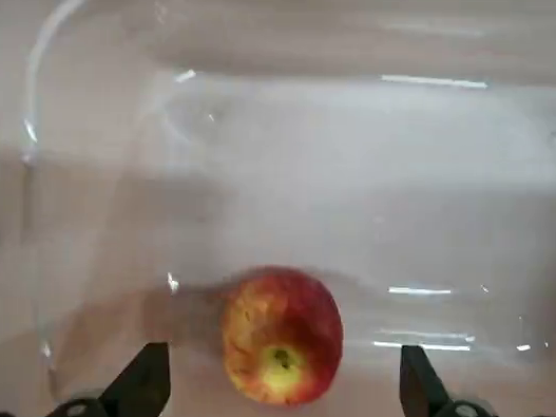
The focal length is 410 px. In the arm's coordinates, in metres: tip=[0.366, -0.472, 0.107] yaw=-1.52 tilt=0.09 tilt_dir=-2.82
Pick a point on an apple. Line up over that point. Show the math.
Apple: at (282, 323)
Spot straight below the gripper: (292, 292)
Error right in the picture ≈ -0.005 m
Error up in the picture ≈ -0.012 m
Picture right, in the arm's axes = (cos(yaw), sin(yaw)) = (cos(-1.52), sin(-1.52)) = (0.051, -0.999)
Picture up, in the arm's axes = (-sin(yaw), cos(yaw)) = (0.999, 0.051)
Move = error right × picture right + error up × picture up = -0.005 × (0.051, -0.999) + (-0.012) × (0.999, 0.051) = (-0.012, 0.004) m
New position = tip + move = (0.366, -0.472) + (-0.012, 0.004) = (0.354, -0.468) m
Distance to move = √((-0.012)² + 0.004²) = 0.013 m
Lined up before moving (within 0.02 m)? 0.013 < 0.02, so yes
